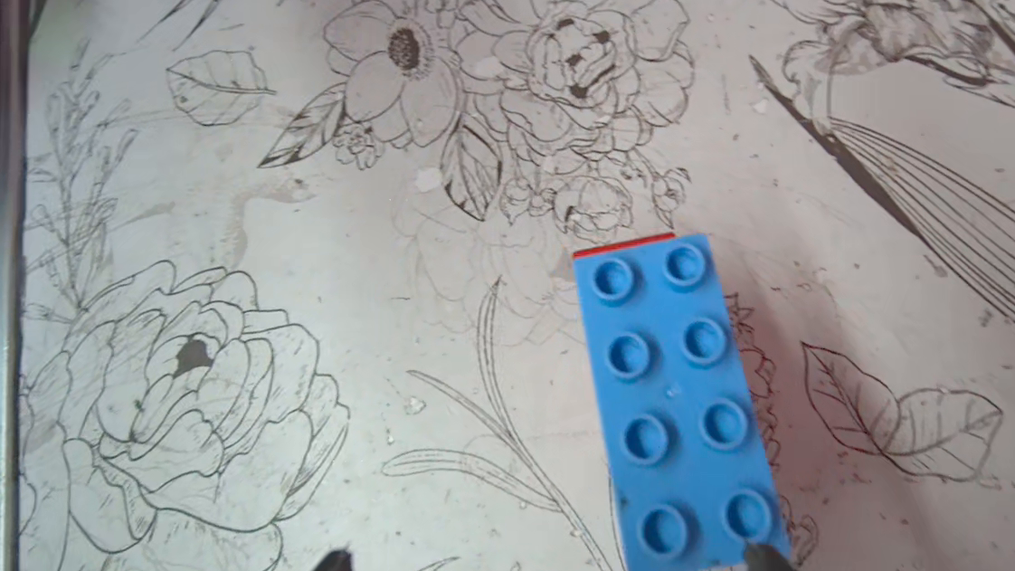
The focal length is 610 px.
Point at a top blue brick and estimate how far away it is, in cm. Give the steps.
Position in the image: (692, 476)
Edges: (600, 418), (748, 392)
Span in pixels = √((748 − 600)² + (418 − 392)²) = 150 px
True span ≈ 3.1 cm
Distance = focal length × true span / span in pixels = 610 × 3.1 / 150 = 12.6 cm
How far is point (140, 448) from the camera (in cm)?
23.4
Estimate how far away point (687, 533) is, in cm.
11.7
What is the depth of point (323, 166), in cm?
26.9
